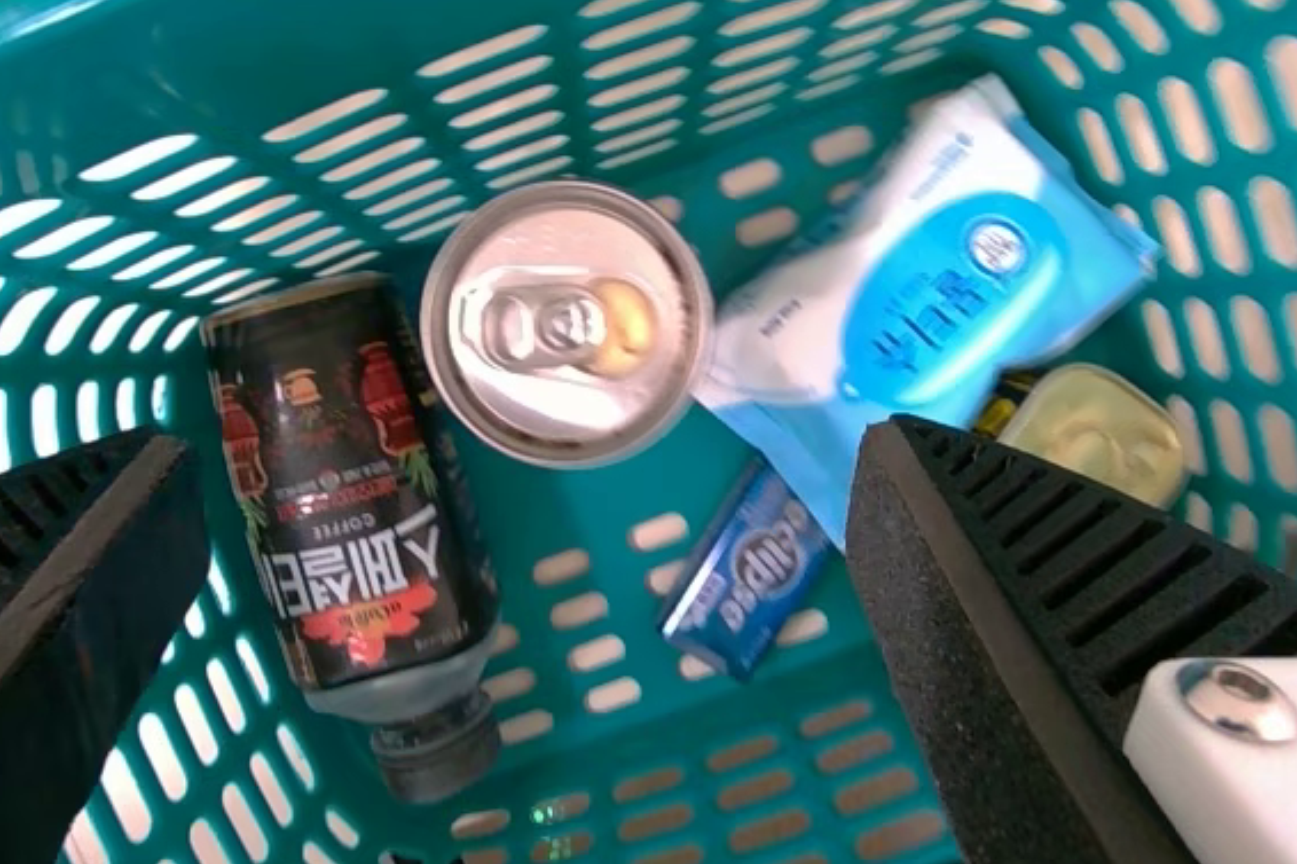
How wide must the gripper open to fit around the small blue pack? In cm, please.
3.7

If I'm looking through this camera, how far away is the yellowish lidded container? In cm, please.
28.1

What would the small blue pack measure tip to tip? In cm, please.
6.5

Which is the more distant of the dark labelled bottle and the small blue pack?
small blue pack

